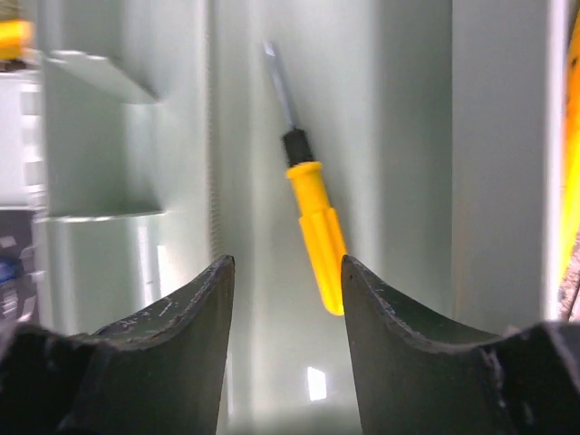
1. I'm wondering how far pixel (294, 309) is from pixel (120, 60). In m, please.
About 0.261 m.
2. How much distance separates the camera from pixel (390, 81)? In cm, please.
About 19.5 cm.
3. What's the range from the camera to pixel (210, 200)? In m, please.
About 0.158 m.
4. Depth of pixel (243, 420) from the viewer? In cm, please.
About 19.8 cm.
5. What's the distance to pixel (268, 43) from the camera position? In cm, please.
About 18.5 cm.
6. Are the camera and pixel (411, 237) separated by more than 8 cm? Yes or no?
Yes.
